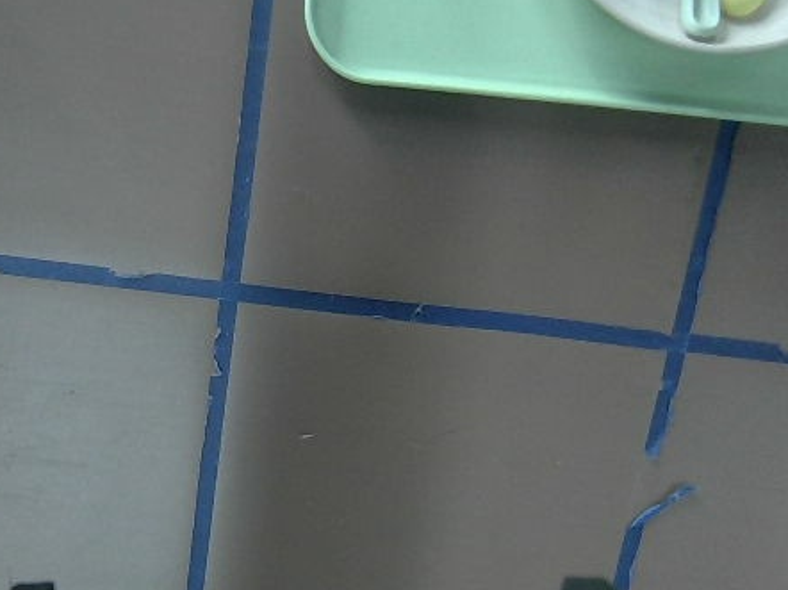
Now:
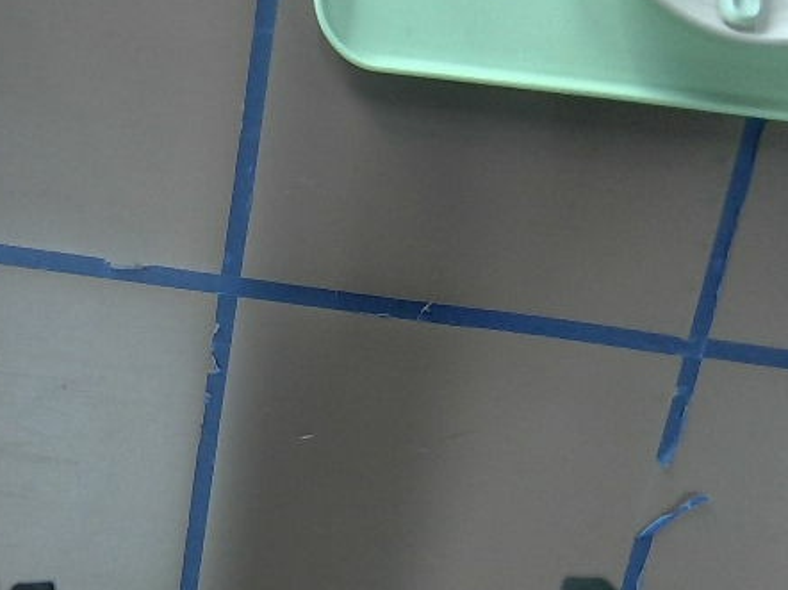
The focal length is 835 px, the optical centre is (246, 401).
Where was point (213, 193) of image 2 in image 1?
[212, 203]
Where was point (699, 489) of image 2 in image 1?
[687, 479]
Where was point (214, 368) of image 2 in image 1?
[216, 371]
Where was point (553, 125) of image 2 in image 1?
[536, 132]
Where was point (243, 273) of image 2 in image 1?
[242, 279]
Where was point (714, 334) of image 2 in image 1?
[696, 329]
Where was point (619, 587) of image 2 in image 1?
[613, 578]
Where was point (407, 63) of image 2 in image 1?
[395, 76]
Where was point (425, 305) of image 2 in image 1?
[417, 307]
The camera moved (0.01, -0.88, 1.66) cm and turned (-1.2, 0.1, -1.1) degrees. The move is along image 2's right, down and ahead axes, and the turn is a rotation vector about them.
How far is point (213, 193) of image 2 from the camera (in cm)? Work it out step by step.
In image 1: (212, 203)
Lens distortion: small
Without the rotation = (212, 203) rotated by (1.2, -0.1, 1.1) degrees = (214, 184)
Shift in y = 184 - 193 = -9 px, too small to triangulate
Estimated depth ≈ 41.0 cm
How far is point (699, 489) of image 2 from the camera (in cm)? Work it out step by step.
In image 1: (687, 479)
Lens distortion: small
Without the rotation = (687, 479) rotated by (1.2, -0.1, 1.1) degrees = (683, 470)
Shift in y = 470 - 489 = -19 px
Pixels from centre = 470 - 401 = 69 px
Depth = (focal length × move down - pixels from centre × move ahead) / shift = (835 × (-0.88) - 69 × 1.66) / (-19) = (-734.8 - 114.54) / (-19) = -849.34 / (-19) = 44.7 cm
